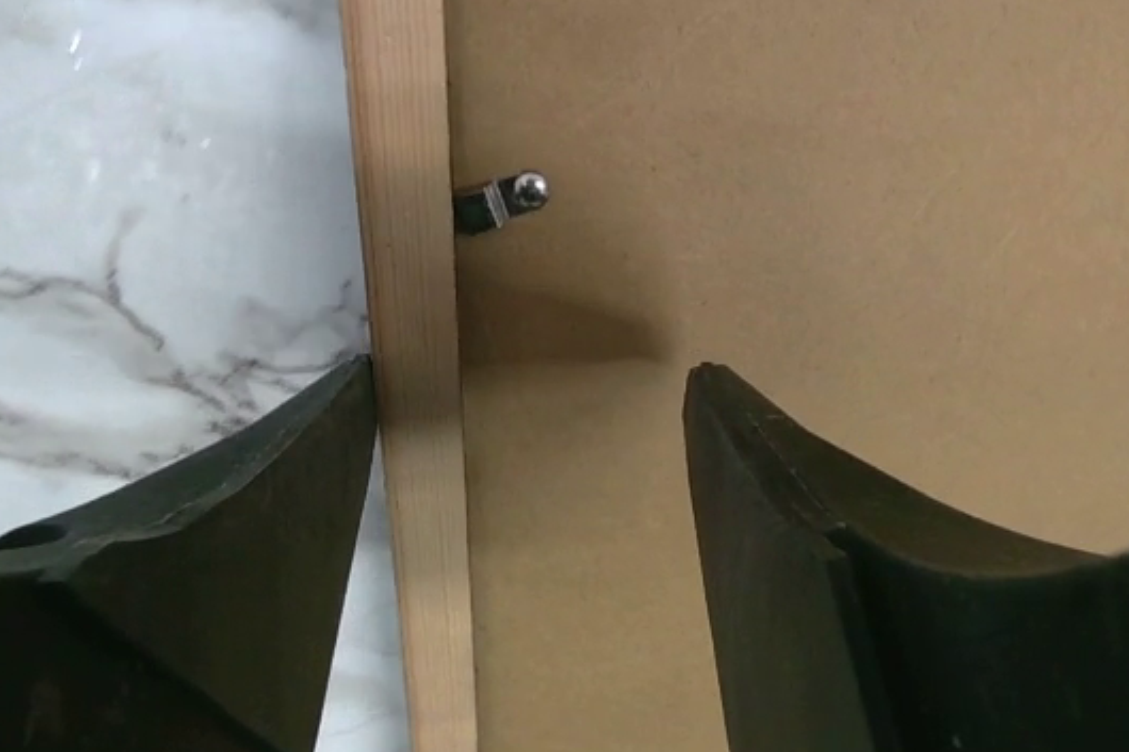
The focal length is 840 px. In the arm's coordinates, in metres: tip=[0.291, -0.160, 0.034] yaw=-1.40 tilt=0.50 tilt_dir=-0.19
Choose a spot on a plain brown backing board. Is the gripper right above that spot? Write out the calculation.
Plain brown backing board: pixel (863, 52)
Going straight down, the gripper lands at: (528, 349)
Gap right in the picture ≈ 0.062 m
Gap up in the picture ≈ 0.054 m
Picture right, in the arm's axes = (cos(yaw), sin(yaw)) = (cos(-1.40), sin(-1.40)) = (0.170, -0.985)
Picture up, in the arm's axes = (-sin(yaw), cos(yaw)) = (0.985, 0.170)
Move = gap right * picture right + gap up * picture up = 0.062 * (0.170, -0.985) + 0.054 * (0.985, 0.170) = (0.064, -0.052) m
New position = tip + move = (0.291, -0.160) + (0.064, -0.052) = (0.355, -0.212) m
Length of the move = sqrt(0.064^2 + (-0.052)^2) = 0.082 m
Lined up (within 0.02 m)? 0.082 >= 0.02, so no
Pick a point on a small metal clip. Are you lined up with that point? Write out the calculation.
Small metal clip: pixel (491, 205)
Going straight down, the gripper lands at: (528, 349)
Gap right in the picture ≈ -0.006 m
Gap up in the picture ≈ 0.029 m
Picture right, in the arm's axes = (cos(yaw), sin(yaw)) = (cos(-1.40), sin(-1.40)) = (0.170, -0.985)
Picture up, in the arm's axes = (-sin(yaw), cos(yaw)) = (0.985, 0.170)
Move = gap right * picture right + gap up * picture up = -0.006 * (0.170, -0.985) + 0.029 * (0.985, 0.170) = (0.028, 0.011) m
New position = tip + move = (0.291, -0.160) + (0.028, 0.011) = (0.319, -0.149) m
Length of the move = sqrt(0.028^2 + 0.011^2) = 0.030 m
Lined up (within 0.02 m)? 0.030 >= 0.02, so no
